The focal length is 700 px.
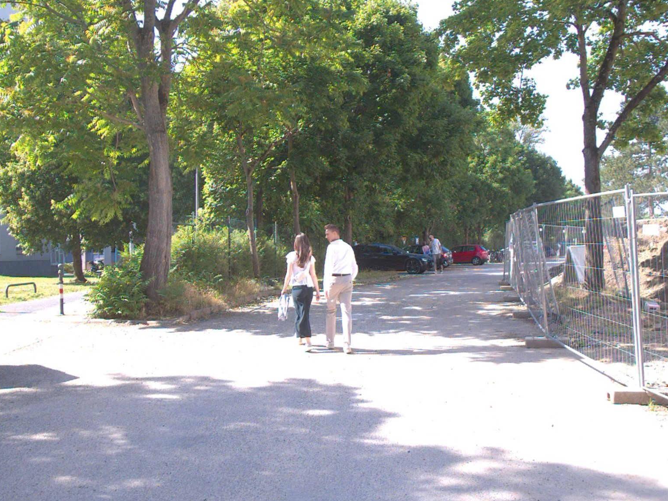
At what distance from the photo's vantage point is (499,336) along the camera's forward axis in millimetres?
11390

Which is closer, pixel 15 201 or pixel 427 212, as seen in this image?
pixel 15 201

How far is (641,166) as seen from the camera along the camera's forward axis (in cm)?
7084

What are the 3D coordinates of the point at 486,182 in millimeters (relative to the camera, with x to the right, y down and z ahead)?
(13485, -5756, 62419)

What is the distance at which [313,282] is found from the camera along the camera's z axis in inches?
408

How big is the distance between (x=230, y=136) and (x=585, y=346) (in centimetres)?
1239

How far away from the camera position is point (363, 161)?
25.9 metres

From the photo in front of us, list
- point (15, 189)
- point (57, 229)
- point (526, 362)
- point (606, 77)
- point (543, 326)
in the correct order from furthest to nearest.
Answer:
point (15, 189), point (57, 229), point (606, 77), point (543, 326), point (526, 362)

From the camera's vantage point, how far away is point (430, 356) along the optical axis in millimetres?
9672

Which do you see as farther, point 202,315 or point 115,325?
point 202,315

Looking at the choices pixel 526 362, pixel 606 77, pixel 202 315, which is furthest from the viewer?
pixel 606 77

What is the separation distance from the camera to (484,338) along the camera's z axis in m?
11.2

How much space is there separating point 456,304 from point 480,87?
15.5ft

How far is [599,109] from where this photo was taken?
1499cm

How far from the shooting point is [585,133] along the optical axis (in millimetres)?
14883

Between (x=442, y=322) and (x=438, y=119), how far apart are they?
16590mm

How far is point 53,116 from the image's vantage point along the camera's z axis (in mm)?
15602

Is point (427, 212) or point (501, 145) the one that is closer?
point (427, 212)

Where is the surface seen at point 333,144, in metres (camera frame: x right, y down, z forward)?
(-0.04, -3.46, 24.06)

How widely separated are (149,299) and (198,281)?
1.71m

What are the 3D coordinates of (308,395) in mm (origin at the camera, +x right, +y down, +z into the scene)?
(-265, 1425, 7269)

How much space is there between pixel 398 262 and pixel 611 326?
77.0ft

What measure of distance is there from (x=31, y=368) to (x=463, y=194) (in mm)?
54342
